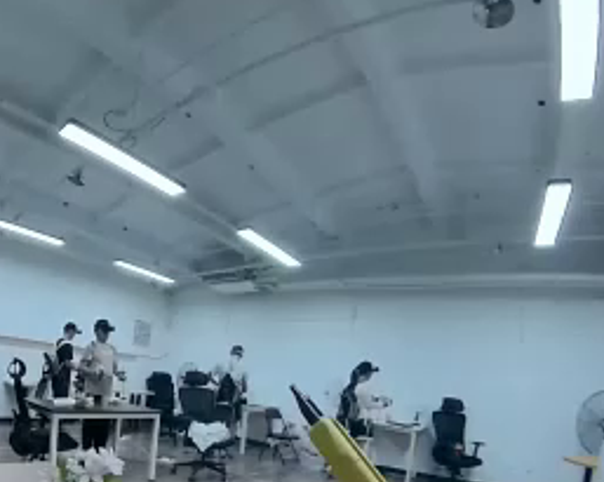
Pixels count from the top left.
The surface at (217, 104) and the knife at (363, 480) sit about 3.86 metres from each other.
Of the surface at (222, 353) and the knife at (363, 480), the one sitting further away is the surface at (222, 353).
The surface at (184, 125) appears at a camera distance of 3.83 metres.
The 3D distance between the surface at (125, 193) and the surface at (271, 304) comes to 3.14 metres.
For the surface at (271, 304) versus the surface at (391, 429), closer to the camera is the surface at (391, 429).
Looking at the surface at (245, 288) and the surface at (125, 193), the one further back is the surface at (245, 288).
